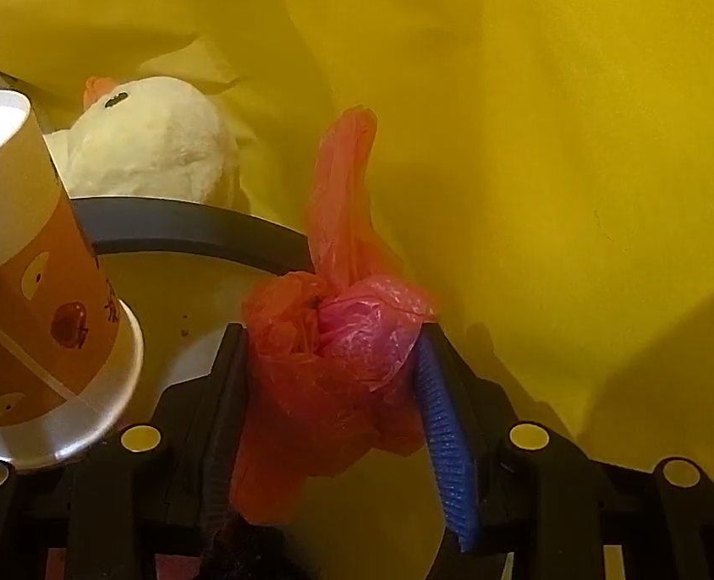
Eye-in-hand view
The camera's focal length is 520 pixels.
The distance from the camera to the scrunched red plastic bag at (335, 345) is 11.5 cm.
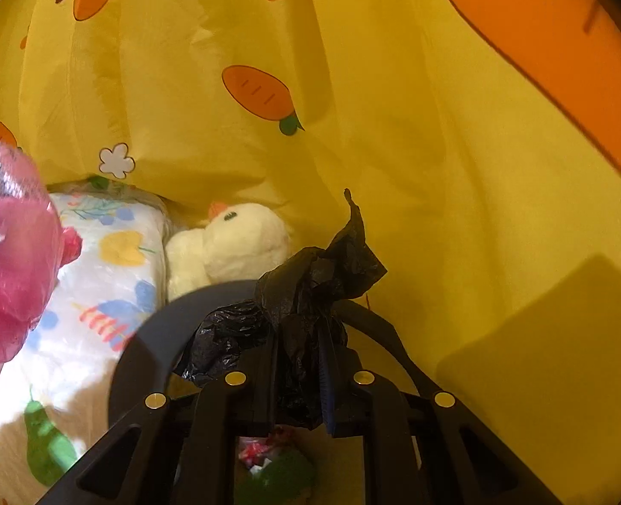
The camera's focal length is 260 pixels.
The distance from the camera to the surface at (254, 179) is 46.1 cm.
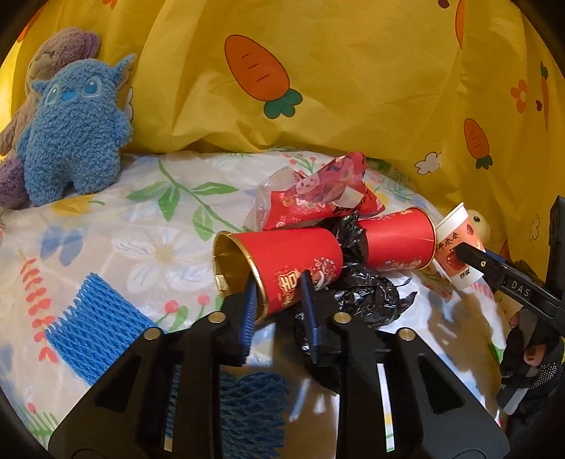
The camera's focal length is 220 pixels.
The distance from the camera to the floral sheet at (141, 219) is 18.9 cm.
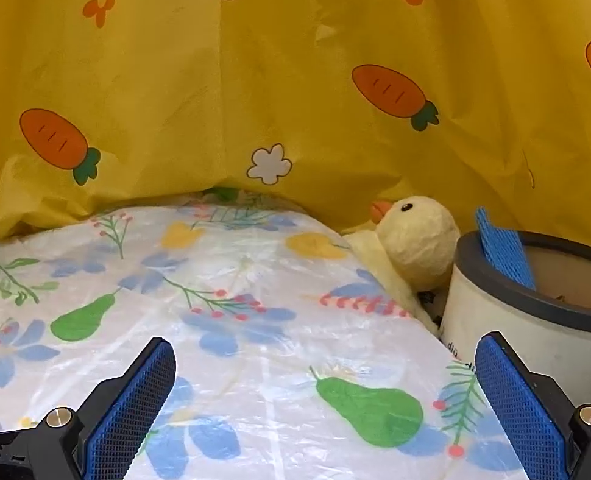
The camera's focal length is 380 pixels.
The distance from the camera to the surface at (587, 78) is 27.2 cm.
